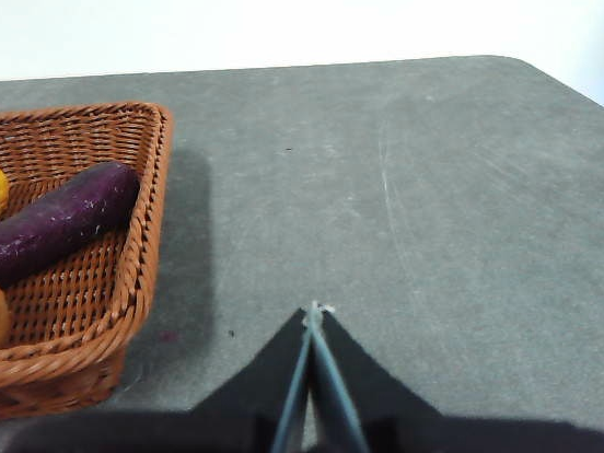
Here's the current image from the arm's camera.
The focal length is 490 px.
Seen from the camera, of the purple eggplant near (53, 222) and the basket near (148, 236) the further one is the purple eggplant.
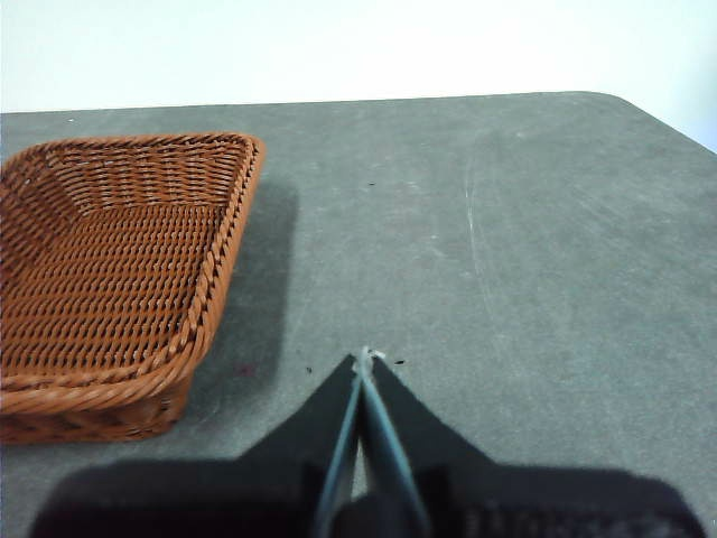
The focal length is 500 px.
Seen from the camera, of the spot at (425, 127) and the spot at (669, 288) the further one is the spot at (425, 127).
